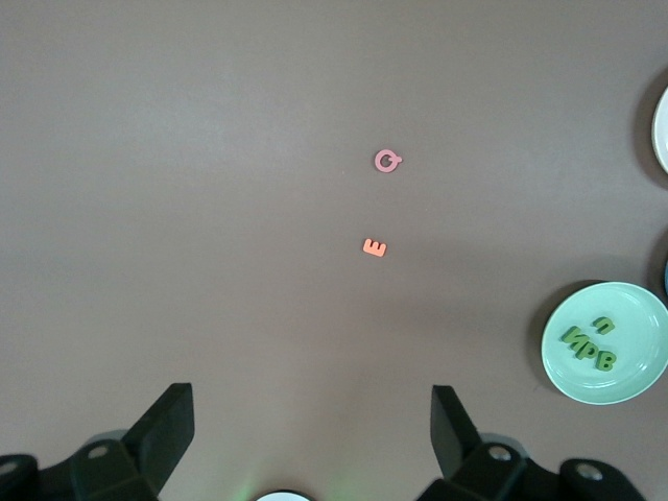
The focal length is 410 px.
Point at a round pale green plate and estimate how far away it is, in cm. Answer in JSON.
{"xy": [639, 336], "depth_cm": 63.0}
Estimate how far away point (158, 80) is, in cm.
58.8
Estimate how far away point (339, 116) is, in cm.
59.1
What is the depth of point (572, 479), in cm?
9.4
